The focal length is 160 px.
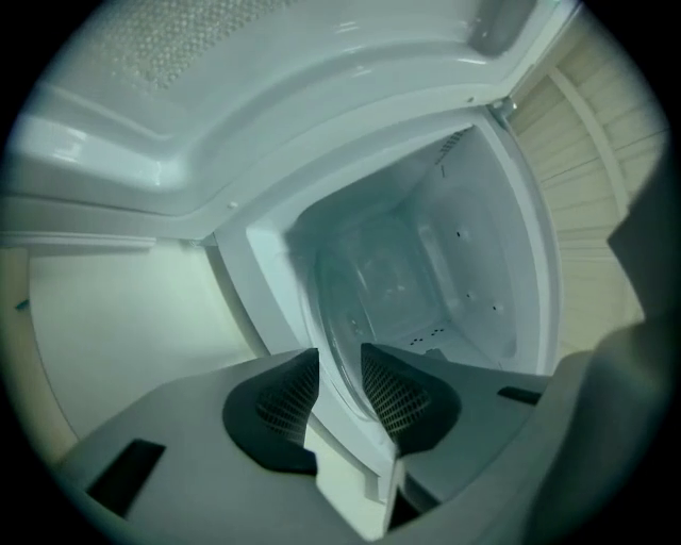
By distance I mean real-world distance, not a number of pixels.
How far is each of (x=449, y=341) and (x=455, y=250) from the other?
0.190 m

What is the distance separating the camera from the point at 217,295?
10.4 centimetres

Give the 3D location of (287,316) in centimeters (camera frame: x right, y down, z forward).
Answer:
(-3.7, 3.0, 10.4)

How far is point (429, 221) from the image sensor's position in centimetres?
24.5

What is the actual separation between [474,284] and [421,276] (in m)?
0.131

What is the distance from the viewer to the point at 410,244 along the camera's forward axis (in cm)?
32.6

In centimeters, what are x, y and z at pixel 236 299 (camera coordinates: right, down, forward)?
(-8.5, 2.2, 11.5)

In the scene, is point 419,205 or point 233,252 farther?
point 419,205

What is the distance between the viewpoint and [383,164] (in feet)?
0.328

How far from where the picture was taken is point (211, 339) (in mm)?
86

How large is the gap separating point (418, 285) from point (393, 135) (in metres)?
0.311

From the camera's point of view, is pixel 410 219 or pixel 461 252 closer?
pixel 461 252

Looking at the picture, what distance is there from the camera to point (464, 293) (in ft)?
0.780

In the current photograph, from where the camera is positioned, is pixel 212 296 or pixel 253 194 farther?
pixel 212 296

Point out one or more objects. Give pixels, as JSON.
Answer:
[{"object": "clear glass turntable plate", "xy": [342, 319]}]

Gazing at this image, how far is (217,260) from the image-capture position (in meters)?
0.113

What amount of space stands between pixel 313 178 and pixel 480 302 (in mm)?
271

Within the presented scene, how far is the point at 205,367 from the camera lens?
7.3 centimetres
